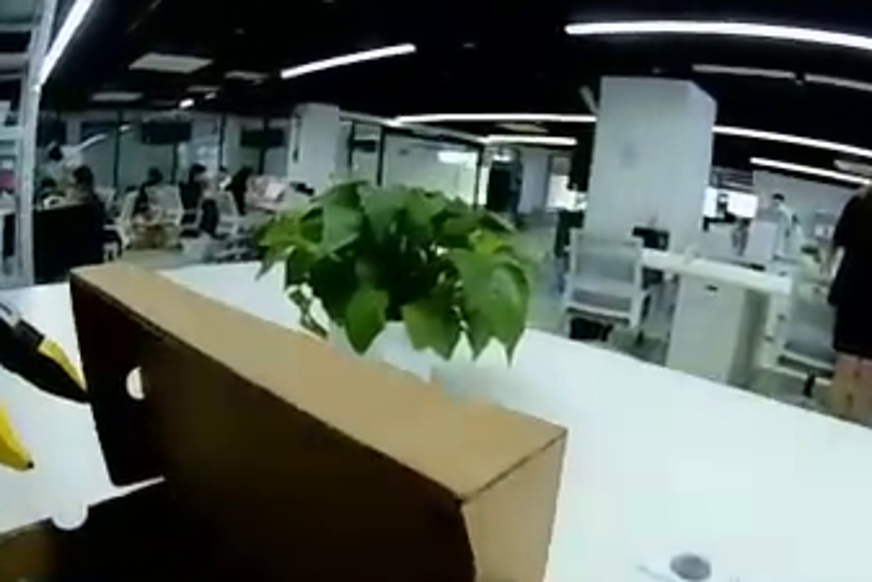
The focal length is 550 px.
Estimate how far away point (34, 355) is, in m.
0.247
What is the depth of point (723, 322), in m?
2.879
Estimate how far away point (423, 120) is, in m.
5.452
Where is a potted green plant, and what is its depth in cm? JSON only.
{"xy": [379, 259], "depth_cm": 61.8}
